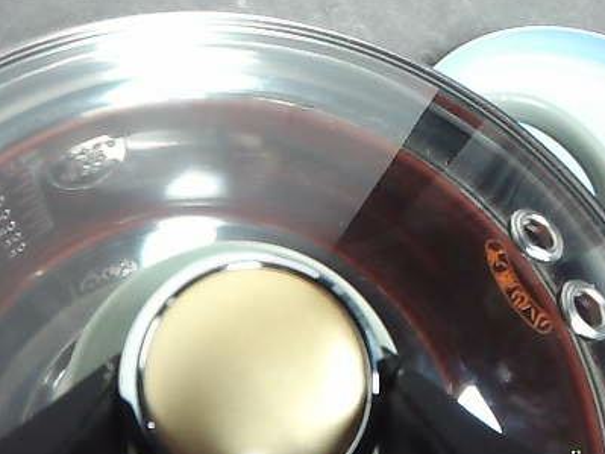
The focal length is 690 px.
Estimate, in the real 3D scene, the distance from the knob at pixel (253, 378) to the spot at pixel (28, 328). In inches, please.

That's roughly 5.1in.

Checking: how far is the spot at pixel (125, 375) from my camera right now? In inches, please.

4.4in or so.

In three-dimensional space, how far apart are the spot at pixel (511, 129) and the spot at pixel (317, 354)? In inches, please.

Best guess: 4.9in.

